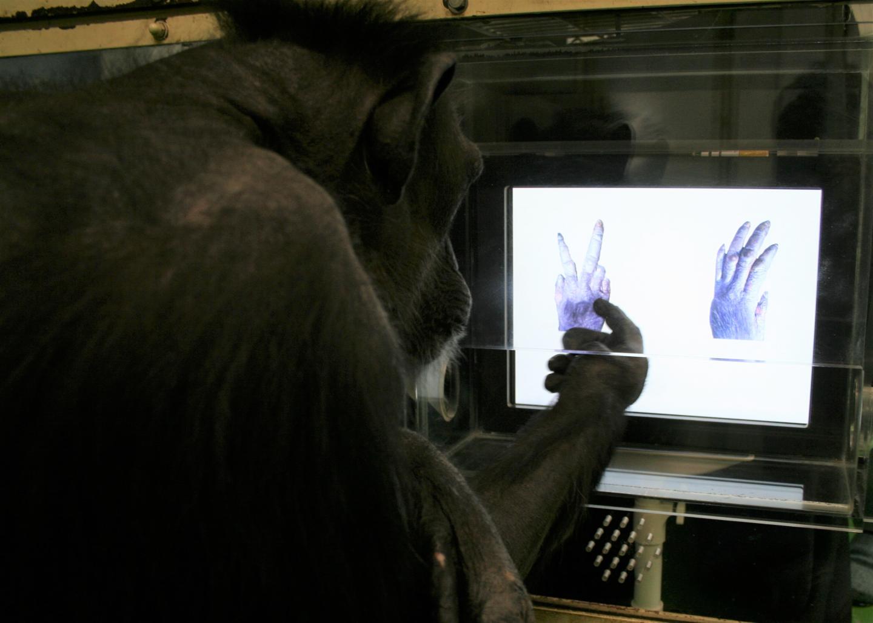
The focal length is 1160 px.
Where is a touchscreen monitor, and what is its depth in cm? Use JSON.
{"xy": [674, 291], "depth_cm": 123.5}
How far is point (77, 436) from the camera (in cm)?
76.8
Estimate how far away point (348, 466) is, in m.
0.79
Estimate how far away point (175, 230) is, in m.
0.77
